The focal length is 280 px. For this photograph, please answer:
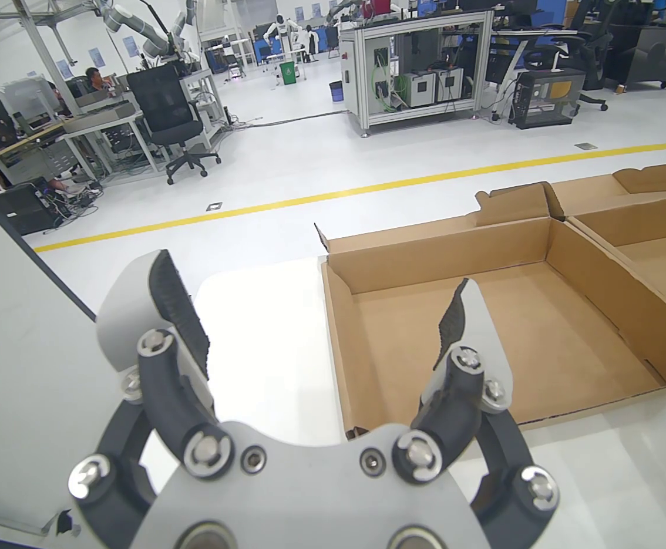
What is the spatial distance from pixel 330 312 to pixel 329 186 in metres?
2.044

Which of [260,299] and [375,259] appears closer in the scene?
[375,259]

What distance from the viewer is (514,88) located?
2714mm

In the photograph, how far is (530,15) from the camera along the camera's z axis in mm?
2157

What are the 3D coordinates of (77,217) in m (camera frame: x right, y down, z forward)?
(-2.543, -0.564, 2.509)

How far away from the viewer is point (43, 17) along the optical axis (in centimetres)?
262.9

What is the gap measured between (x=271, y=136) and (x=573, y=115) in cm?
309.7

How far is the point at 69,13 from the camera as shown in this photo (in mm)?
2786

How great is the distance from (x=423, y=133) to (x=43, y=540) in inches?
126.75

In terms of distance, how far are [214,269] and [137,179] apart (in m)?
2.235

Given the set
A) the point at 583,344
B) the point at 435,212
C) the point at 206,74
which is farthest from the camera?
the point at 206,74

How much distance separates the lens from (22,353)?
0.376 meters

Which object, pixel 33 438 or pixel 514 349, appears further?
pixel 33 438

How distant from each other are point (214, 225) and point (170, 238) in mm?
341

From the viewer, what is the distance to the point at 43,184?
2.413 metres

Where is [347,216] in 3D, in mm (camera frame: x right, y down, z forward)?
(96, -389, 1883)

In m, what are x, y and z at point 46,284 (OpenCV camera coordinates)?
(-0.493, 0.019, 0.426)

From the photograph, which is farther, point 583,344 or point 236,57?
point 236,57

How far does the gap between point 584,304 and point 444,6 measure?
3.469 meters

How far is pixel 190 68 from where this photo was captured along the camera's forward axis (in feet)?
10.368

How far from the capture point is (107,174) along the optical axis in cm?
327.3

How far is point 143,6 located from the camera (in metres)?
2.812

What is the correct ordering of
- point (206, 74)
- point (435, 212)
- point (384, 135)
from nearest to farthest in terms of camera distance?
point (435, 212) → point (384, 135) → point (206, 74)
